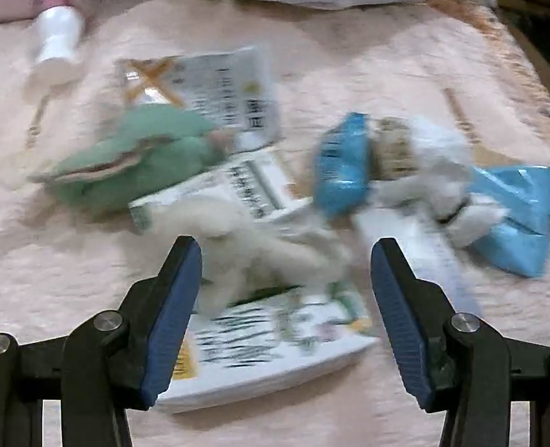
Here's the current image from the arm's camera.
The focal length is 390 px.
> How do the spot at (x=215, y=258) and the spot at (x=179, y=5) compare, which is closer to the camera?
spot at (x=215, y=258)
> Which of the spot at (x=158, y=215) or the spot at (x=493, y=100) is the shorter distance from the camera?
spot at (x=158, y=215)
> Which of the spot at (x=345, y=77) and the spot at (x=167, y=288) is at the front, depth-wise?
spot at (x=167, y=288)
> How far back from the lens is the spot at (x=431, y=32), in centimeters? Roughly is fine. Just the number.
35
